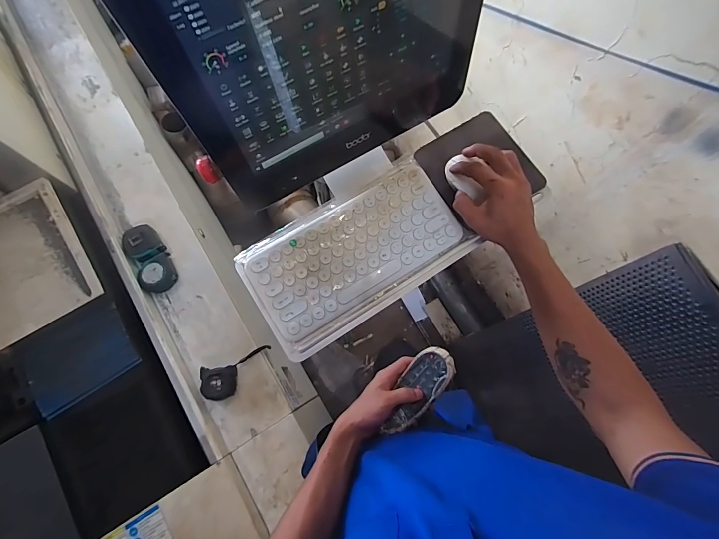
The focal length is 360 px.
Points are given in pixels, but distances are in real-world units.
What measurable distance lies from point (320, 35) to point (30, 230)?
2.743 feet

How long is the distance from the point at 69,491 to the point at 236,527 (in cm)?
33.9

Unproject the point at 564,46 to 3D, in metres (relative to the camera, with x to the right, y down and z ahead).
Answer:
(0.377, -0.412, 0.672)

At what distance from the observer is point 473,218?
0.491 metres

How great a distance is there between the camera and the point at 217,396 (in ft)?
2.387

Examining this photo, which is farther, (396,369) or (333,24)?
(396,369)

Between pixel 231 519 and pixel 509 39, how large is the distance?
1109 millimetres

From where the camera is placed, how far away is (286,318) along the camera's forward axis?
1.561 ft

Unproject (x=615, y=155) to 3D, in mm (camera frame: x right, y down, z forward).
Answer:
(484, -216, 690)

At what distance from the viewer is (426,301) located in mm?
1636

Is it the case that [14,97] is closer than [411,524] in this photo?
No

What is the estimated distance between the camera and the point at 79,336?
0.777m

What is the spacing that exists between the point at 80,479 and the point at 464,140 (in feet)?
3.127

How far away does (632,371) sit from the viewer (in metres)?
0.425

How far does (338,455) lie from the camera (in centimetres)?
49.4

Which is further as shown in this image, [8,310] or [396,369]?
[8,310]

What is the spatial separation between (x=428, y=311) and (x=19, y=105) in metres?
1.455

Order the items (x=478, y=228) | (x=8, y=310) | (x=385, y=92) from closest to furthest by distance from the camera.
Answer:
(x=385, y=92)
(x=478, y=228)
(x=8, y=310)

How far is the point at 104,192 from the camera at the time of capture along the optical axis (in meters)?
0.903

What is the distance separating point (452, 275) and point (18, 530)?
140.2cm

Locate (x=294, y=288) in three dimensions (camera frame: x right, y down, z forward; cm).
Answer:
(-8.6, 2.6, 48.3)

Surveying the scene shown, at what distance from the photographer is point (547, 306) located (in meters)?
0.463

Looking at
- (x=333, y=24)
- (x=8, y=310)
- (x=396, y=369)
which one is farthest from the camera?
(x=8, y=310)
